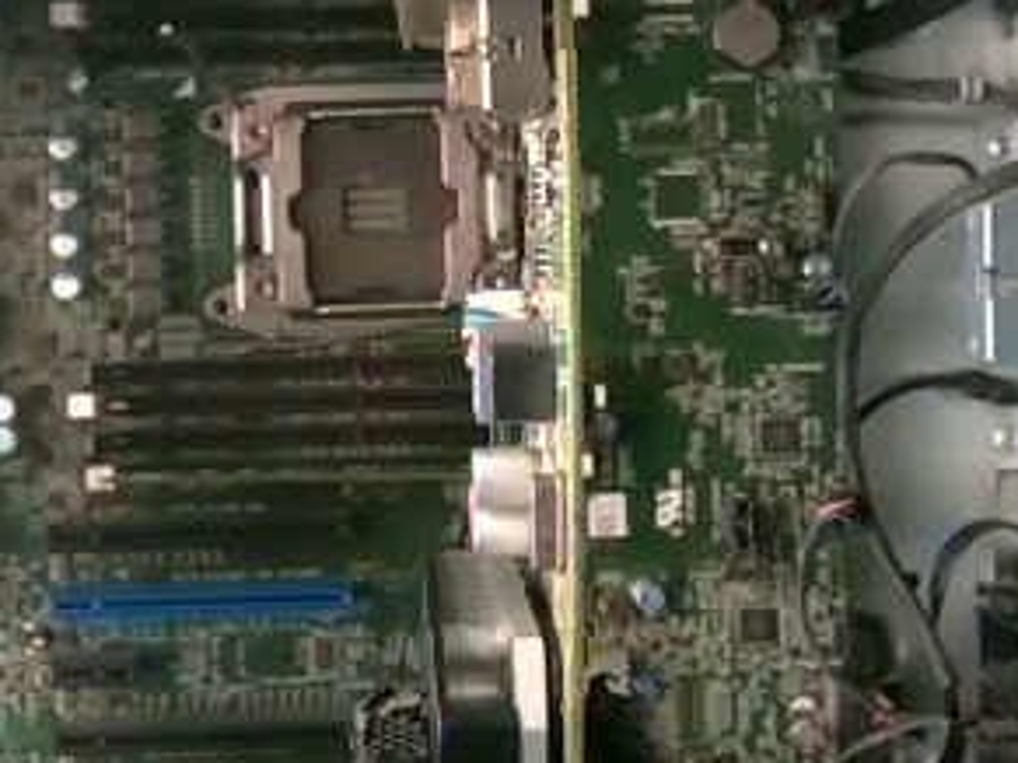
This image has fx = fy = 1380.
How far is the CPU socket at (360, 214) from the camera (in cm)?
41.2
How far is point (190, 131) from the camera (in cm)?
41.4
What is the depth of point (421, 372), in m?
0.416
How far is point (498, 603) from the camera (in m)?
0.150
